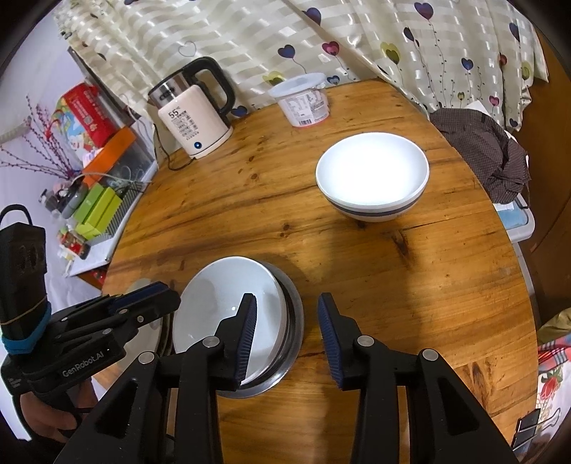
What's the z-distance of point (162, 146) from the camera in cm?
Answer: 60
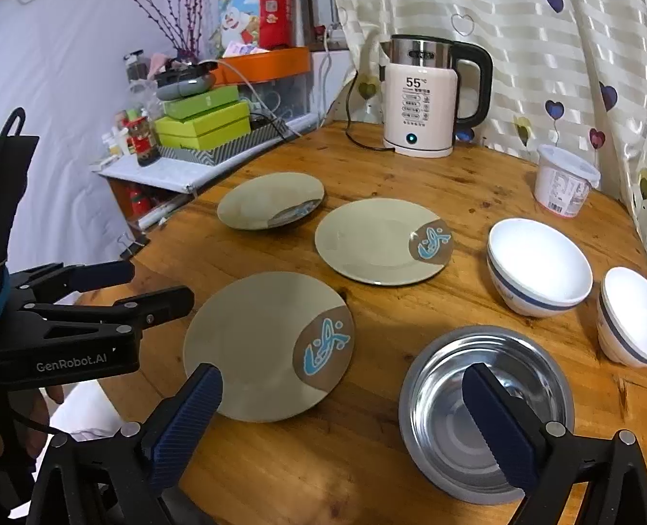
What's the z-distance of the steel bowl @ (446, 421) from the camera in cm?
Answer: 18
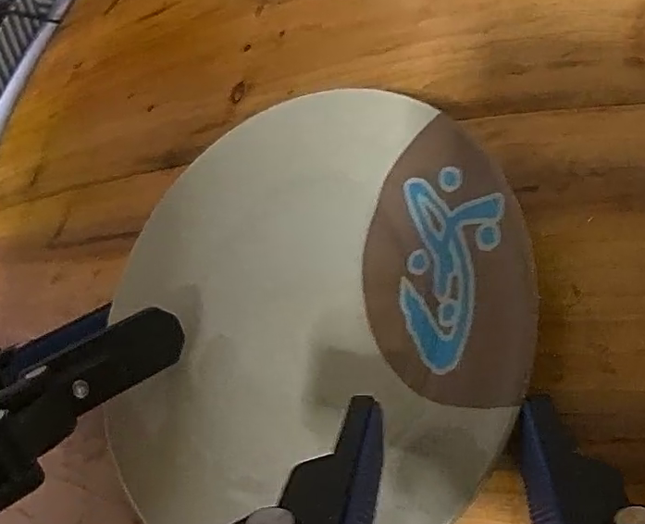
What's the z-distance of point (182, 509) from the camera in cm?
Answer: 16
